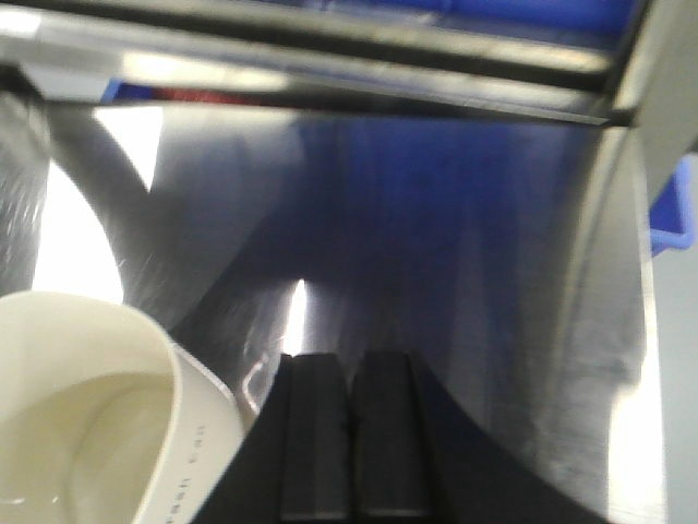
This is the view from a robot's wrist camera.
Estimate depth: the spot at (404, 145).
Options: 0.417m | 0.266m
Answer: 0.417m
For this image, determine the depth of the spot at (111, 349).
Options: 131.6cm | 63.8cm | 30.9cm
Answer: 30.9cm
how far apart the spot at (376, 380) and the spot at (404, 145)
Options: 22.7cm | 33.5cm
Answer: 33.5cm
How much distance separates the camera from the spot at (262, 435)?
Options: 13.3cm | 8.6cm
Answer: 8.6cm
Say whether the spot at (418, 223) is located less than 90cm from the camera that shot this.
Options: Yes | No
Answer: Yes
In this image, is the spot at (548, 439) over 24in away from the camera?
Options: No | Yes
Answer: No
